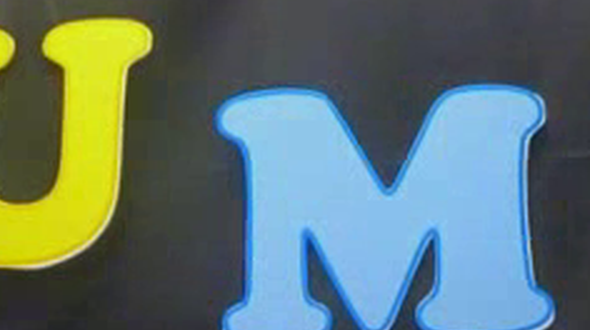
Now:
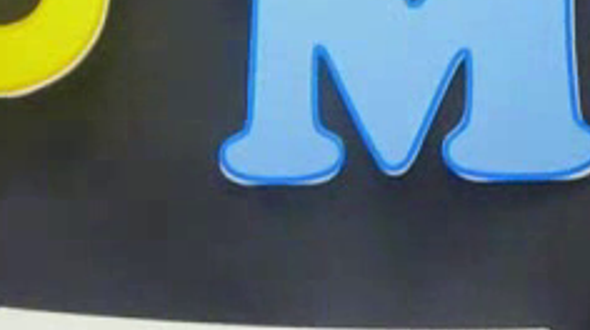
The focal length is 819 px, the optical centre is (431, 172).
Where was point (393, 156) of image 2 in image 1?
[374, 322]
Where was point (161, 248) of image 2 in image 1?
out of view
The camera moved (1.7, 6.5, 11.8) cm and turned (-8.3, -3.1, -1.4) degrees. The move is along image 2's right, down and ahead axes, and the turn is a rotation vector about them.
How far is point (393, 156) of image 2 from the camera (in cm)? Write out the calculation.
Match in image 1: (374, 322)
Lens distortion: too large to triangulate
Estimated depth ≈ 71.7 cm
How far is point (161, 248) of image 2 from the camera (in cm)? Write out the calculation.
Match in image 1: out of view, so can't triangulate
Estimated depth ≈ 72.0 cm
